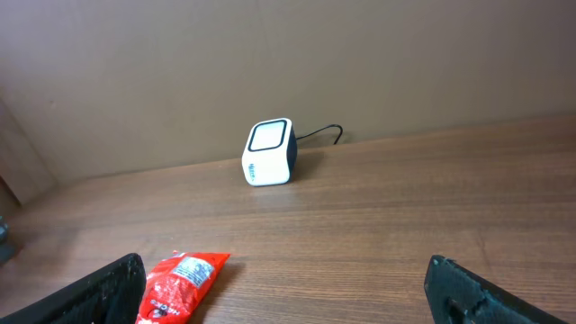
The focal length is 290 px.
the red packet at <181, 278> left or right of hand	left
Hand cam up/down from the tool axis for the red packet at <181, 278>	down
